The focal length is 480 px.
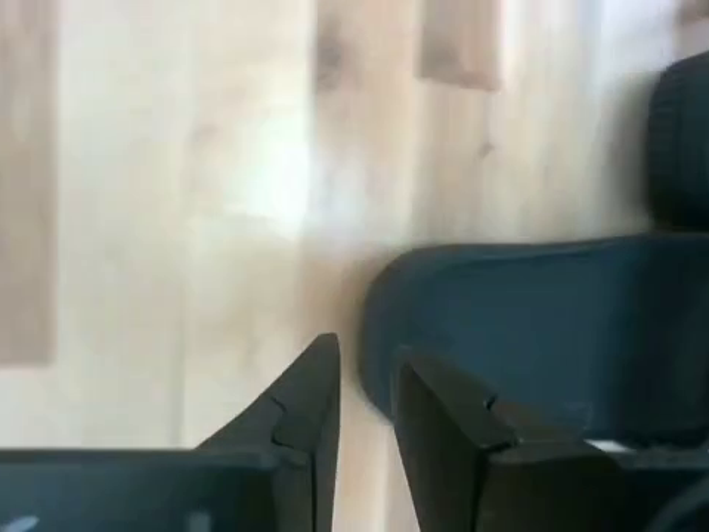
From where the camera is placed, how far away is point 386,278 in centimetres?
19.4

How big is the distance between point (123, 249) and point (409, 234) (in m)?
0.11

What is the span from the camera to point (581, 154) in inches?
9.04

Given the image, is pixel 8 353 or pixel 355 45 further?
pixel 355 45

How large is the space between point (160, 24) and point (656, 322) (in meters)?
0.23

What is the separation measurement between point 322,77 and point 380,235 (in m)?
0.07

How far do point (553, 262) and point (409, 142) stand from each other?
0.249 feet

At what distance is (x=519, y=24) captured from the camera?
0.21 meters

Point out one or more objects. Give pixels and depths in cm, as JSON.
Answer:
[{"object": "black slide", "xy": [569, 339], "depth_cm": 20.7}]

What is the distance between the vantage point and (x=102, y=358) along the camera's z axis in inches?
6.56

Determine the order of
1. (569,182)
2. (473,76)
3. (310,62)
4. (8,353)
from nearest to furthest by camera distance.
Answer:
(8,353), (310,62), (473,76), (569,182)

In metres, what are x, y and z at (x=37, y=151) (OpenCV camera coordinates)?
(-0.107, -0.039, 0.153)

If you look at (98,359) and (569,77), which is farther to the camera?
(569,77)

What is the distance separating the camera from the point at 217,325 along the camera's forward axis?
7.09 inches

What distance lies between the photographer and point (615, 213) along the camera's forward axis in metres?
0.24

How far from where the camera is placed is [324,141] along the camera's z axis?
18.7 cm

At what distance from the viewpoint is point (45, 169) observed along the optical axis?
0.508 feet

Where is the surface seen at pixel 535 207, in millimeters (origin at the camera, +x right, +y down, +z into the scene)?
(81, -26, 224)
